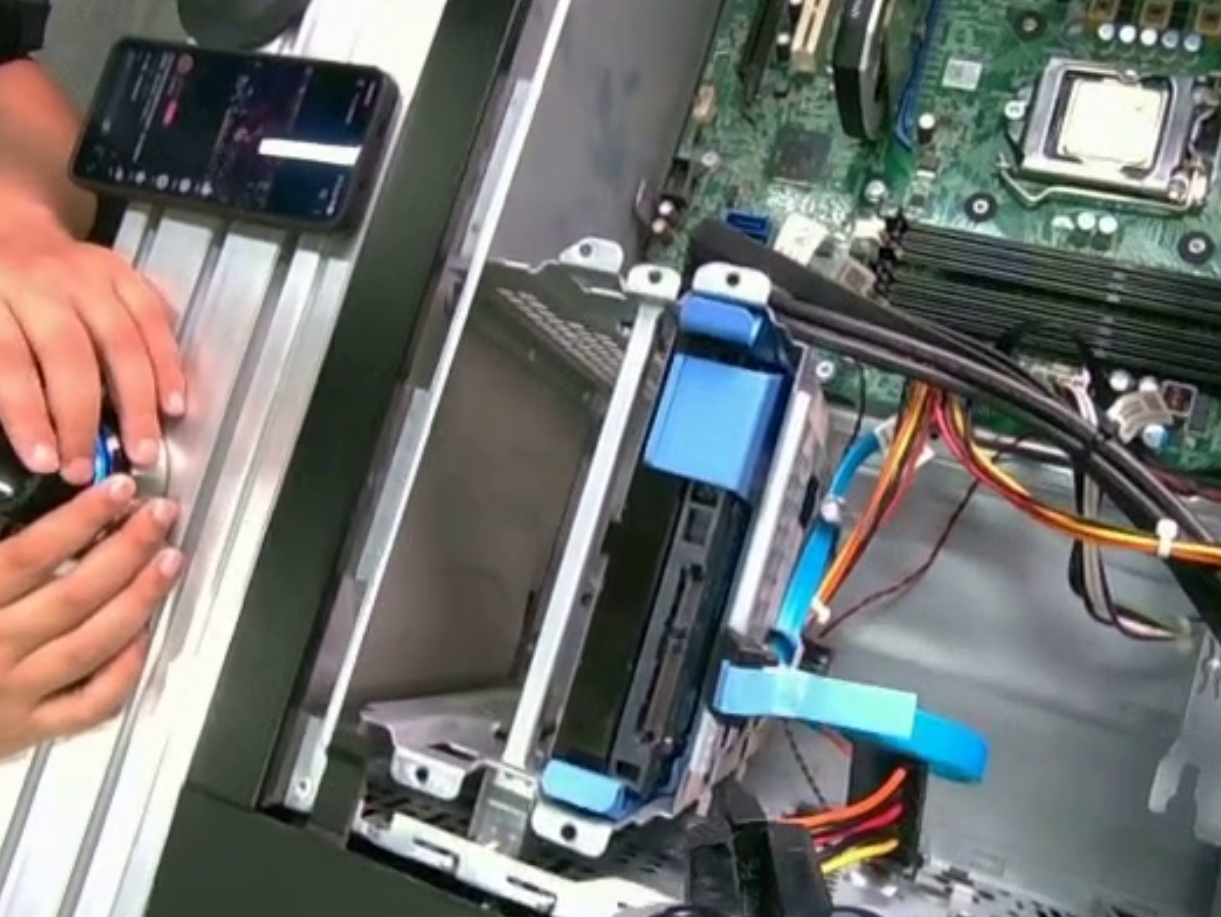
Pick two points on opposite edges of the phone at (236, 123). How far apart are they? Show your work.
Real size ≈ 7.9 cm
Endpoints: (220, 213), (249, 54)
Size in pixels = √((249 − 220)² + (213 − 54)²) = 162 px
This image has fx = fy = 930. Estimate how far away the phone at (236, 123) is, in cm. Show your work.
Distance from the camera = focal length × real size ÷ size in pixels = 930 × 7.9 ÷ 162 = 45.4 cm
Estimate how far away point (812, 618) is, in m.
0.27
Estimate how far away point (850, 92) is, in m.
0.30
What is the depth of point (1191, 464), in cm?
31.3
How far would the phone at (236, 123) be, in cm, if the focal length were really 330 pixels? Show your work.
Distance from the camera = focal length × real size ÷ size in pixels = 330 × 7.9 ÷ 162 = 16.1 cm
